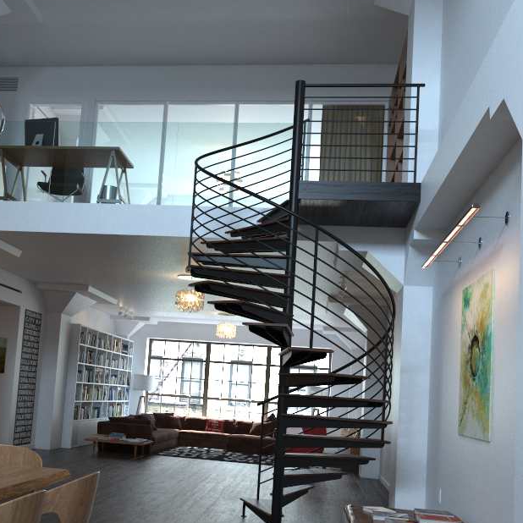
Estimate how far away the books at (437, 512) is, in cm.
564.6
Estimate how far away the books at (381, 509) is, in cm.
567.9
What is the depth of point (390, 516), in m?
5.338
